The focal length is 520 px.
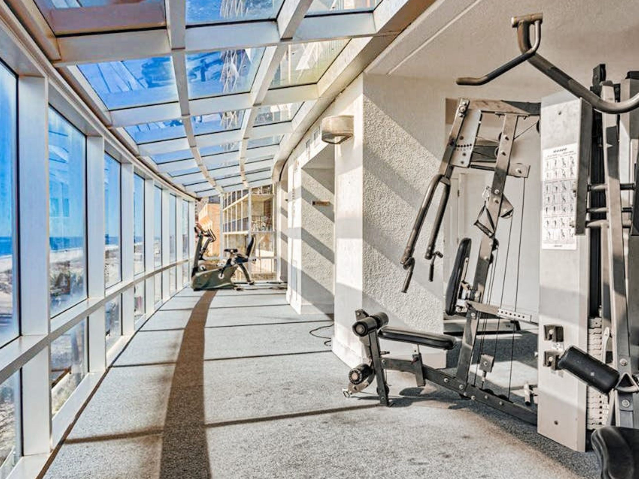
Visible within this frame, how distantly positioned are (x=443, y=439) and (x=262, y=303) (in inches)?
274

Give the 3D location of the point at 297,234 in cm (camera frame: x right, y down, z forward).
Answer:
(-39, -8, 911)

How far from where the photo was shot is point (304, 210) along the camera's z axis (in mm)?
8630

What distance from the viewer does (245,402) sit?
12.8 feet

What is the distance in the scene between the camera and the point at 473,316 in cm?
363

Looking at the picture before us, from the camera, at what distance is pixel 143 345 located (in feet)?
20.3

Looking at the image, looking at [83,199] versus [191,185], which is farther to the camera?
[191,185]

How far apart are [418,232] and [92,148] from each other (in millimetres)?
3271

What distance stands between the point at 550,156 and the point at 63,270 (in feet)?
12.9

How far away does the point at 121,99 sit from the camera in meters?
4.90

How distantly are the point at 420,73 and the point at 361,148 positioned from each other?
85 centimetres

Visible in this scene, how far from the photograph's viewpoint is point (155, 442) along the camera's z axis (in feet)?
10.5

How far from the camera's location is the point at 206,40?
347 centimetres

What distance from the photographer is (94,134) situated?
15.8 feet

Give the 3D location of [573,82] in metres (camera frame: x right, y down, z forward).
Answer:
(0.91, -0.56, 1.80)

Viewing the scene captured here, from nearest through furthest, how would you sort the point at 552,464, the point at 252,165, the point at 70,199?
the point at 552,464 < the point at 70,199 < the point at 252,165

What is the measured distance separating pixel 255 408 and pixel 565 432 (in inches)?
81.9

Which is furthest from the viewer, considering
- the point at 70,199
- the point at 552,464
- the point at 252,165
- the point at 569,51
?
the point at 252,165

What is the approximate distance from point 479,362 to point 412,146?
2.09 meters

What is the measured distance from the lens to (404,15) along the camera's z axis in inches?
136

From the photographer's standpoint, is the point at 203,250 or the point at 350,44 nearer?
the point at 350,44

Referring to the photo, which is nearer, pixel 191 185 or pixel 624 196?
pixel 624 196

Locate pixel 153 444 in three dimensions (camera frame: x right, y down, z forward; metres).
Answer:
(-1.00, 1.24, 3.16)
